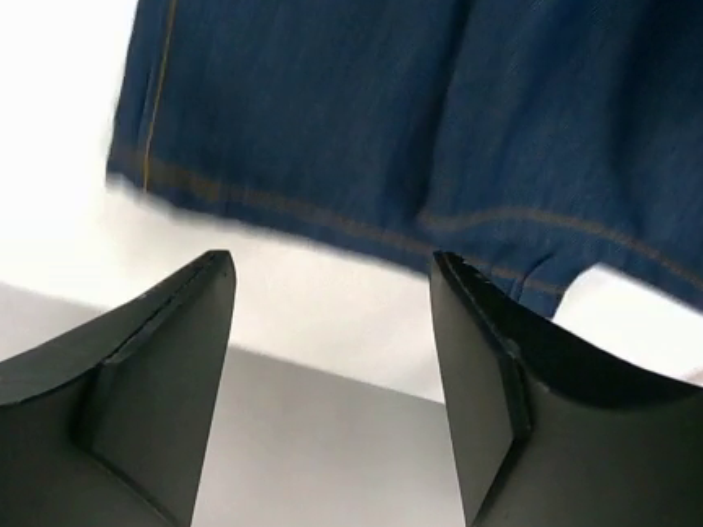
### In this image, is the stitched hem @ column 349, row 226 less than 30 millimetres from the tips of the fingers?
Nope.

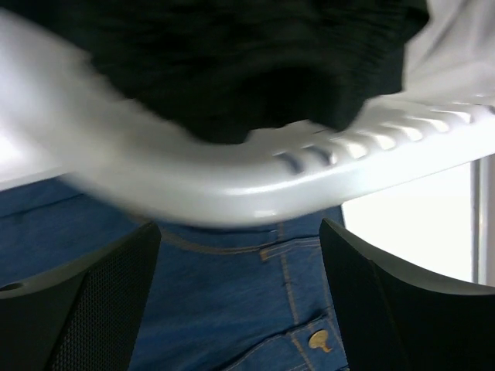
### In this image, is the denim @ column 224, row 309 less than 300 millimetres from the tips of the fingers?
Yep.

